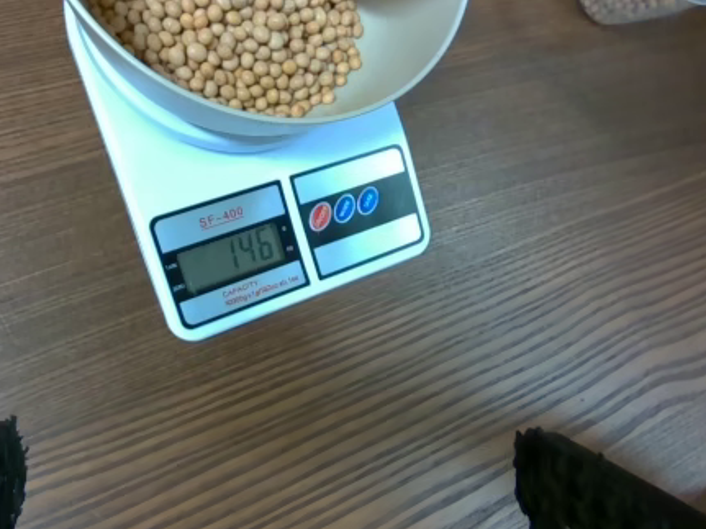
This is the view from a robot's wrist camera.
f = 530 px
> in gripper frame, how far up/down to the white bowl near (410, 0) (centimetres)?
Move the gripper 7.5 centimetres up.
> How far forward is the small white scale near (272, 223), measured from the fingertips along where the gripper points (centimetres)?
17.6 centimetres ahead.
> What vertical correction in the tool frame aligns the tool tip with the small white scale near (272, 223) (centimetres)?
Move 2.5 centimetres down.
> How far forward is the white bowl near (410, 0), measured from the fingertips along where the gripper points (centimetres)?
19.0 centimetres ahead.
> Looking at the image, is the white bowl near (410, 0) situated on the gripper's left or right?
For the white bowl near (410, 0), it's right.
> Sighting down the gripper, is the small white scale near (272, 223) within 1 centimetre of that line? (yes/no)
No
